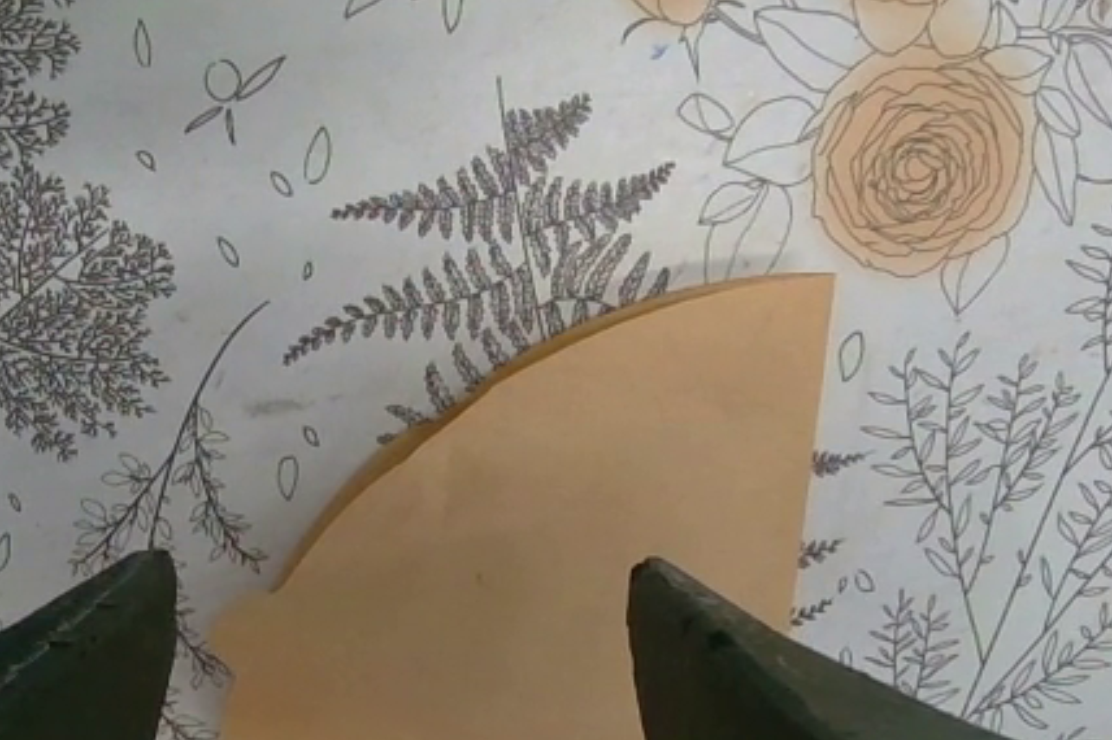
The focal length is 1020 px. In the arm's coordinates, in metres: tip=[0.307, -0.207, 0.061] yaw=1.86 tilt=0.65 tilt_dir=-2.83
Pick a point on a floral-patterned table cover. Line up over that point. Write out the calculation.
Floral-patterned table cover: pixel (53, 190)
Where the gripper would land: (402, 519)
Error right in the image ≈ -0.064 m
Error up in the image ≈ 0.057 m
Image right, in the arm's axes = (cos(yaw), sin(yaw)) = (cos(1.86), sin(1.86)) = (-0.285, 0.958)
Image up, in the arm's axes = (-sin(yaw), cos(yaw)) = (-0.958, -0.285)
Move = error right · image right + error up · image up = -0.064 · (-0.285, 0.958) + 0.057 · (-0.958, -0.285) = (-0.036, -0.078) m
Target = tip + move = (0.307, -0.207) + (-0.036, -0.078) = (0.271, -0.285) m
Distance to move = √((-0.036)² + (-0.078)²) = 0.086 m
Lined up before moving (within 0.02 m)? 0.086 ≥ 0.02, so no
